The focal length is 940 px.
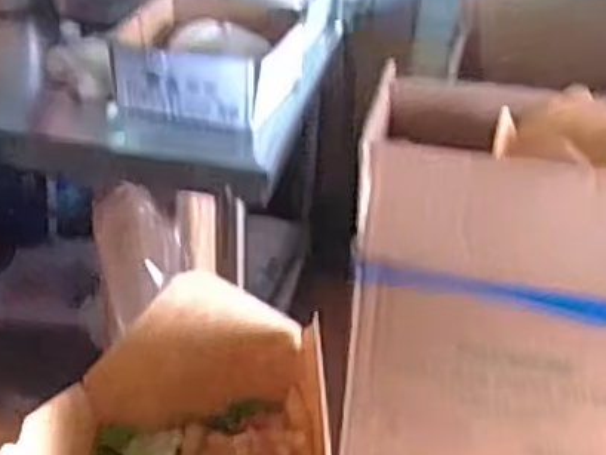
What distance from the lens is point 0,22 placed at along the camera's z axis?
1608 millimetres

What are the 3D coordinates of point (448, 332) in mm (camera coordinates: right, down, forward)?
(217, 161, 1465)

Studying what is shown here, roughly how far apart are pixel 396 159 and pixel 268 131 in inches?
7.65

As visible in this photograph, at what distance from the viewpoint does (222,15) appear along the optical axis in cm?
135.6

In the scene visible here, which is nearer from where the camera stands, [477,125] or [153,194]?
[153,194]

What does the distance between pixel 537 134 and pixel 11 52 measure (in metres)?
0.899

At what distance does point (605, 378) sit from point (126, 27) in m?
0.862

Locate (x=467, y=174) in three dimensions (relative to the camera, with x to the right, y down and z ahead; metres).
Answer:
(0.228, -0.074, 1.372)

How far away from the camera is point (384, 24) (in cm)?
220.0

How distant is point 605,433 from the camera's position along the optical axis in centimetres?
147.1

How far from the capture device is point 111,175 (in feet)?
4.514

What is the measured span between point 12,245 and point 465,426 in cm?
91.2

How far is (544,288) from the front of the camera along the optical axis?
1414 mm

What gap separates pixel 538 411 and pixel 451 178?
1.314 feet

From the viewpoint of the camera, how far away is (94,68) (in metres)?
1.288

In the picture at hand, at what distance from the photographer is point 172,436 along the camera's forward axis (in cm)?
55.8

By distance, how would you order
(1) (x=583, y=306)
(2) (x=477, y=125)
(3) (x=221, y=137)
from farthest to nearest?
1. (2) (x=477, y=125)
2. (1) (x=583, y=306)
3. (3) (x=221, y=137)

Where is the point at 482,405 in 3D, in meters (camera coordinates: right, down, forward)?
(0.275, 0.278, 1.499)

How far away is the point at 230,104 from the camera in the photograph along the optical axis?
1.240m

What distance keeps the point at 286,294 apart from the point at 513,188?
29.35 inches

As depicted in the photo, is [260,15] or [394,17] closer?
[260,15]

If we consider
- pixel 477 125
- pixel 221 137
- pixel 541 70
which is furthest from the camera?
pixel 541 70

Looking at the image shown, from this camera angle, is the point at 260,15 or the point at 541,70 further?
the point at 541,70
